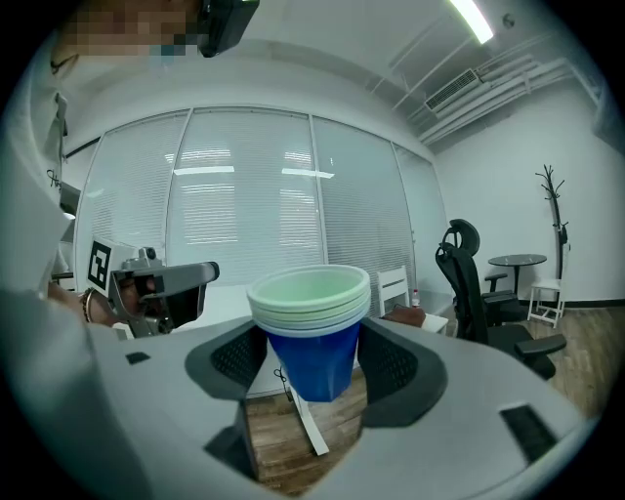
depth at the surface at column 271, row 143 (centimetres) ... 102.8
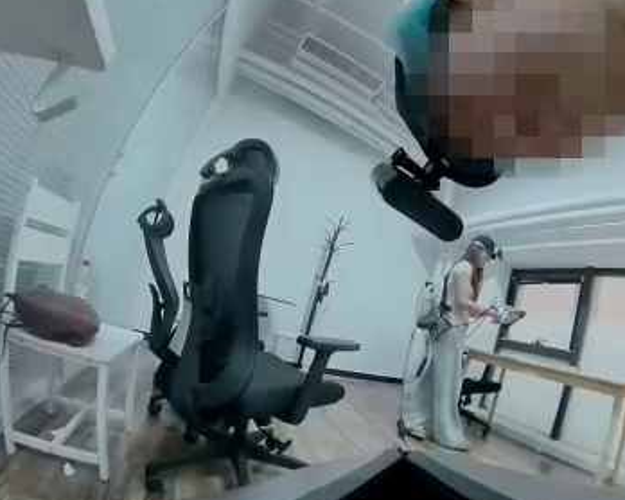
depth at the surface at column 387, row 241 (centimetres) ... 335.5
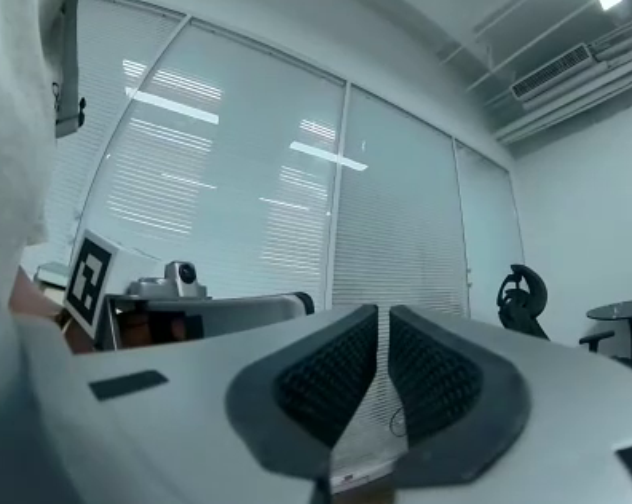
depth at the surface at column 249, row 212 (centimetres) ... 109.7
